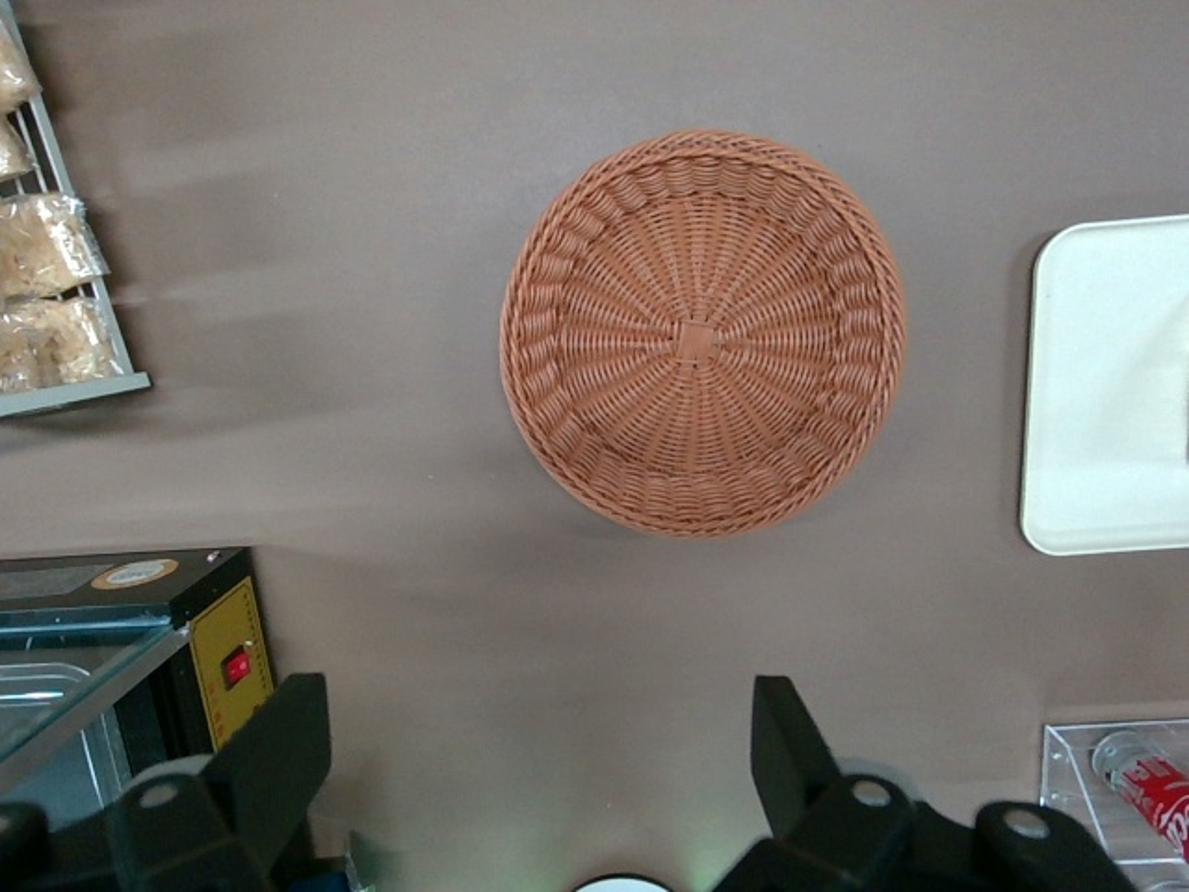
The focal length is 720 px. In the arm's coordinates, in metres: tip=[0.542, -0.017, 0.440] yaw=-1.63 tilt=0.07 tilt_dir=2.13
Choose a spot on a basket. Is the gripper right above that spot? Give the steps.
Basket: at (703, 320)
Spot straight below the gripper: (609, 412)
Offset right in the picture ≈ 0.074 m
Offset up in the picture ≈ 0.072 m
Picture right, in the arm's axes = (cos(yaw), sin(yaw)) = (cos(-1.63), sin(-1.63)) = (-0.059, -0.998)
Picture up, in the arm's axes = (-sin(yaw), cos(yaw)) = (0.998, -0.059)
Move = offset right · picture right + offset up · picture up = 0.074 · (-0.059, -0.998) + 0.072 · (0.998, -0.059) = (0.067, -0.078) m
New position = tip + move = (0.542, -0.017) + (0.067, -0.078) = (0.609, -0.095) m
Length of the move = √(0.067² + (-0.078)²) = 0.103 m
Lined up (within 0.02 m)? 0.103 ≥ 0.02, so no
